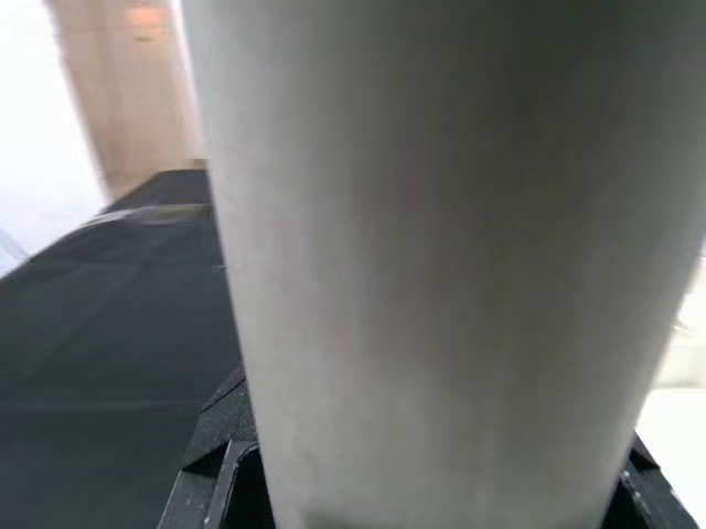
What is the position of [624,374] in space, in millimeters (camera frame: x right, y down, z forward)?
(30, 13, 50)

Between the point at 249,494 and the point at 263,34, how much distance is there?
5.6cm

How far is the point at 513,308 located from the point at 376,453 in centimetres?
2.5

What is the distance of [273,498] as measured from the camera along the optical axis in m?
0.062

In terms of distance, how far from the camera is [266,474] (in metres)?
0.062

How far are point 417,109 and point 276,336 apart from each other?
29 millimetres

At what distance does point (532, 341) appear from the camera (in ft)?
0.148

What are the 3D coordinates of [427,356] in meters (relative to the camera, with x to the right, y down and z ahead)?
(0.008, 0.010, 0.046)

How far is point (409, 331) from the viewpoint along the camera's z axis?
0.045 metres

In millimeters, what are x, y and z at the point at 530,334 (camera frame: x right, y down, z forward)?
(18, 7, 45)

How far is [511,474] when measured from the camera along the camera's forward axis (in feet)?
0.176

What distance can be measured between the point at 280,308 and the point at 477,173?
0.025 metres

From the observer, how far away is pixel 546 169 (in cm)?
3.8

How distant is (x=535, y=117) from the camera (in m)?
0.036

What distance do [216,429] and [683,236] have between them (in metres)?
0.063

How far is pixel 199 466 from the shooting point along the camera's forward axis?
2.43 inches

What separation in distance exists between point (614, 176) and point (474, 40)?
17 mm

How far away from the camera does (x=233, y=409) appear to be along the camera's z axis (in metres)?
0.069
